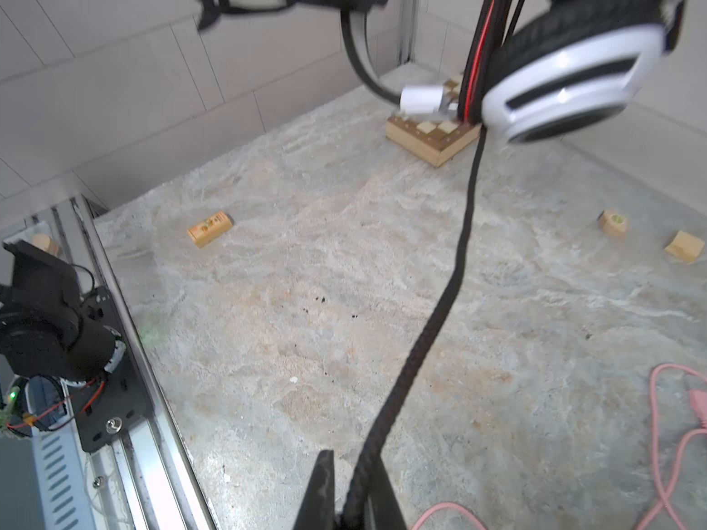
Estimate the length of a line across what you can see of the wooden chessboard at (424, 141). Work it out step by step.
True size: about 13.7 cm
Endpoints: (389, 139), (468, 144)
Size in pixels = sqrt((468 - 389)^2 + (144 - 139)^2) = 79 px
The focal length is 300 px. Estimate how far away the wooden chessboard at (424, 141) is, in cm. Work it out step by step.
Distance from the camera = focal length * true size / size in pixels = 300 * 13.7 / 79 = 52.0 cm
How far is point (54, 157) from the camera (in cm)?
47.5
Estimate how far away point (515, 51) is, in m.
0.186
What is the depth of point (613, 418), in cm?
31.7
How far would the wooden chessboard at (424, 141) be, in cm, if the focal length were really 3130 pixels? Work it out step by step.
Distance from the camera = focal length * true size / size in pixels = 3130 * 13.7 / 79 = 542.8 cm
